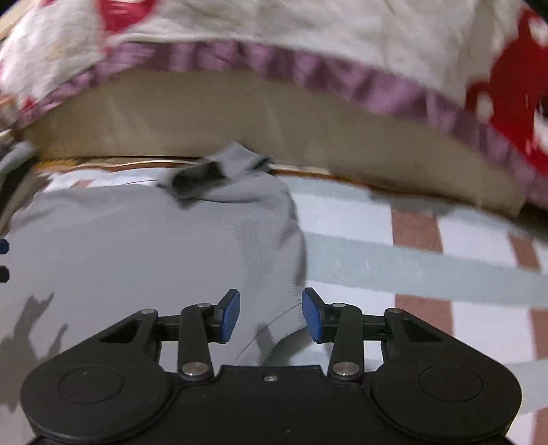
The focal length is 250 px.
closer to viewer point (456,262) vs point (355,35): point (355,35)
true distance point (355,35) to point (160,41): 0.254 meters
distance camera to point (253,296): 0.220 meters
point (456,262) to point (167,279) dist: 0.329 meters
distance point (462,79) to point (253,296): 0.334 meters
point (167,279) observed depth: 0.250 meters
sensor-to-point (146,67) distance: 0.263 meters
